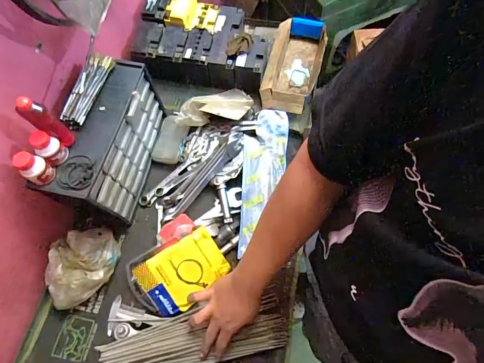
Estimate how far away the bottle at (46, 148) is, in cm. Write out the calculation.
Opposite edges: (29, 135), (66, 159)
True size ≈ 7.6 cm
Apparent size = √((66 - 29)² + (159 - 135)²) = 44 px
Focal length ≈ 320 px
Distance = focal length · true size / apparent size = 320 · 7.6 / 44 = 55.3 cm
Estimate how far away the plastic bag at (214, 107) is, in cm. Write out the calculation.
Opposite edges: (177, 114), (253, 103)
True size ≈ 19.3 cm
Apparent size = √((253 - 177)² + (114 - 103)²) = 77 px
Distance = focal length · true size / apparent size = 320 · 19.3 / 77 = 80.2 cm
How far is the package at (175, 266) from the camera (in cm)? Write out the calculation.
Opposite edges: (147, 299), (221, 250)
True size ≈ 18.0 cm
Apparent size = √((221 - 147)² + (299 - 250)²) = 89 px
Distance = focal length · true size / apparent size = 320 · 18.0 / 89 = 64.7 cm
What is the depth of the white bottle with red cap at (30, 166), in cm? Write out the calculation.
Opposite edges: (11, 158), (54, 178)
True size ≈ 7.9 cm
Apparent size = √((54 - 11)² + (178 - 158)²) = 47 px
Distance = focal length · true size / apparent size = 320 · 7.9 / 47 = 53.8 cm
